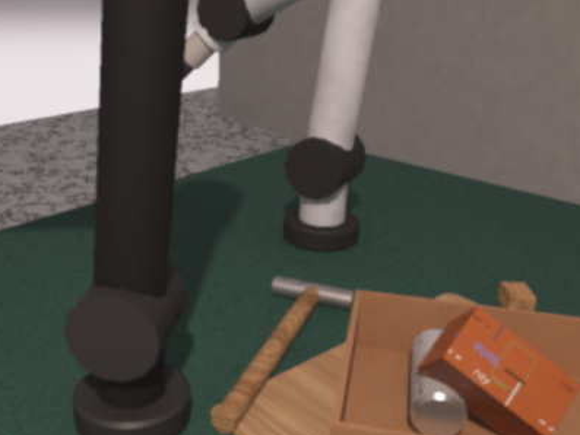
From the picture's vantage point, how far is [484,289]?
1.02 metres

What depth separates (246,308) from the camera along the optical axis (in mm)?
927

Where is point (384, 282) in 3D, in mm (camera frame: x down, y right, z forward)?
(95, 137, 1025)

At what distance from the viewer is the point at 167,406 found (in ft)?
2.18

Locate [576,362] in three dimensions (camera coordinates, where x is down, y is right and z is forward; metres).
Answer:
(0.164, 0.322, 0.807)

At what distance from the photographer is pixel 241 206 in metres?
1.29

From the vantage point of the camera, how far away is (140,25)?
527mm

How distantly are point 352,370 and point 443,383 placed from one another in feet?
0.44

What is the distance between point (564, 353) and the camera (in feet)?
2.64

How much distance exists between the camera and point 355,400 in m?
0.74

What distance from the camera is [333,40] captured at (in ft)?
3.34

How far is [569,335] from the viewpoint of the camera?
79.7cm

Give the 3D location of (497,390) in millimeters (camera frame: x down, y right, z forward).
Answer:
(155, 185, 634)
